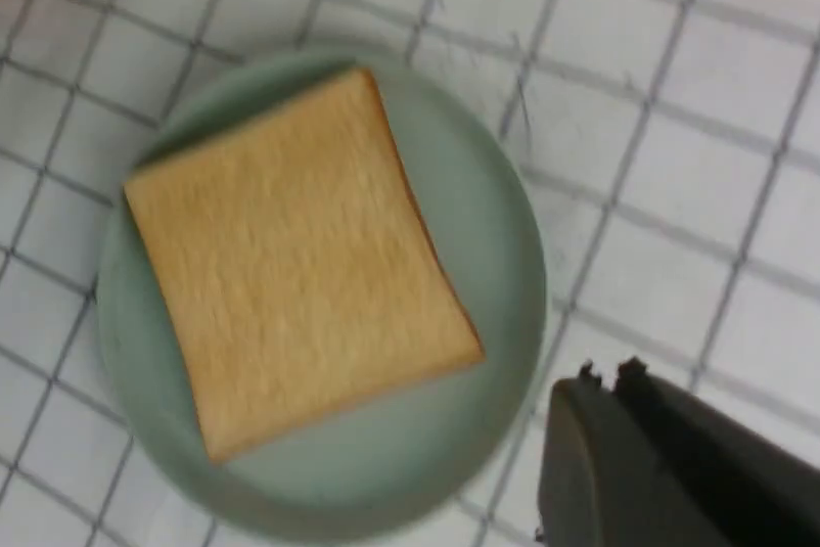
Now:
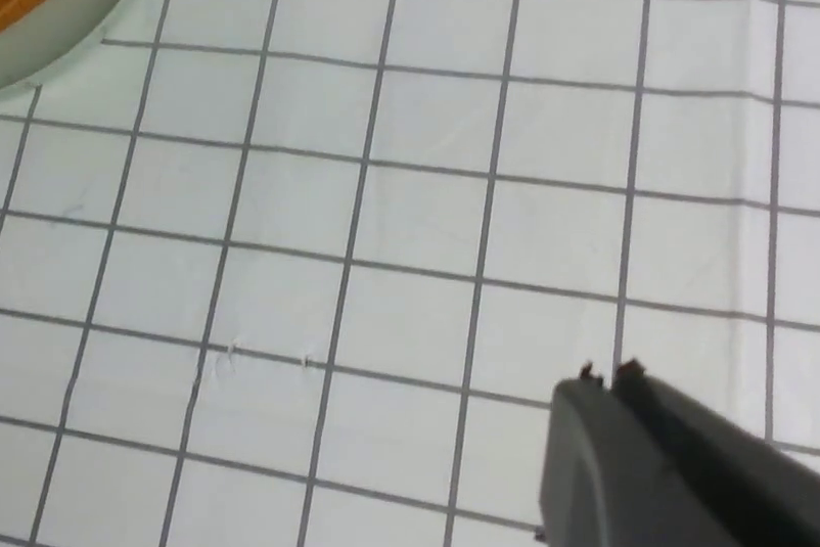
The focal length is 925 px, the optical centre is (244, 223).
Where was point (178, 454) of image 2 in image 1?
out of view
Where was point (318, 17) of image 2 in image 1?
hidden
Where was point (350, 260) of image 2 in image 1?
out of view
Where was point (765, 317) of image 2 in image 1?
out of view
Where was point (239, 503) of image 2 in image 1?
out of view
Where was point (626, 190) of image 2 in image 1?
out of view
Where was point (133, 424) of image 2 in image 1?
out of view
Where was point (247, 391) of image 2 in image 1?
out of view
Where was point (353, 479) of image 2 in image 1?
out of view
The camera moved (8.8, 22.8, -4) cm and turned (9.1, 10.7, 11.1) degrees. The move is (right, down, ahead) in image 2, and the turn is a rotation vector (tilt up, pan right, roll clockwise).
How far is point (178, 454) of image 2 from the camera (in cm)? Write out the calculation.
Same point in image 1: out of view, so can't triangulate
Depth by eye ~ 33.5 cm
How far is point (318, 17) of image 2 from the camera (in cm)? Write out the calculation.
Same point in image 1: hidden, so can't triangulate
Depth by eye ~ 37.7 cm
